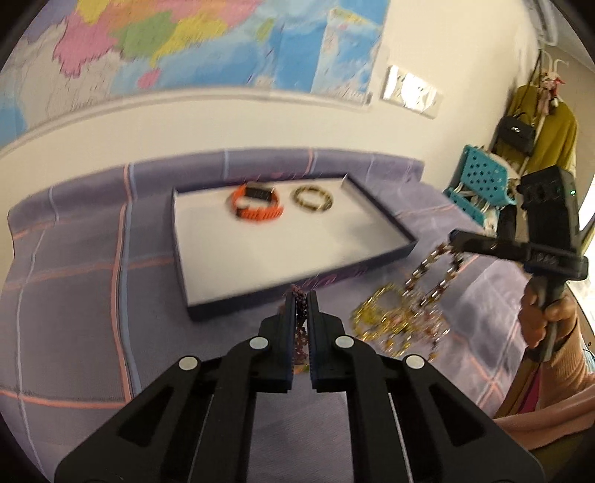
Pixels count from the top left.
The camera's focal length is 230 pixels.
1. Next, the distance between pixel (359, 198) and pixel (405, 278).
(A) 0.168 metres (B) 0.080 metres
A
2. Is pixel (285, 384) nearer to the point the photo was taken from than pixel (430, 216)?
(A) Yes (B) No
A
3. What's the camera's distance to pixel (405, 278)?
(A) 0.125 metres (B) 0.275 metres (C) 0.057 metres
B
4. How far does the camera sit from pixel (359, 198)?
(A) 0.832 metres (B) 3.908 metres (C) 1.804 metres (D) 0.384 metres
D
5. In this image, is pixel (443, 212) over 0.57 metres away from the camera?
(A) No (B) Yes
A
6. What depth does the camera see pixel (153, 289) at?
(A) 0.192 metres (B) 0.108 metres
A
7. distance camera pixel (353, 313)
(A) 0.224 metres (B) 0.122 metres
A
